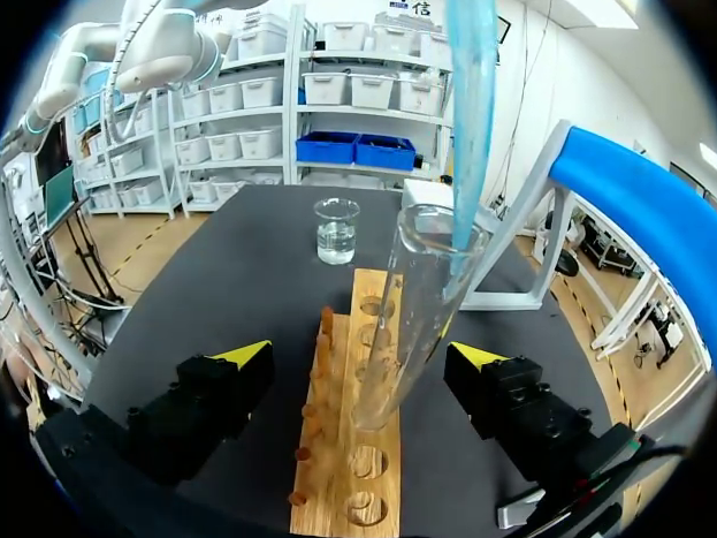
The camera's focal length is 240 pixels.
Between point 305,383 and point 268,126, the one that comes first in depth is point 305,383.
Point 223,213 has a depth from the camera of 1.6 ft.
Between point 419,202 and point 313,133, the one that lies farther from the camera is point 313,133.
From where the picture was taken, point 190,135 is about 6.1 ft away.
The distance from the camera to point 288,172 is 5.6 ft.
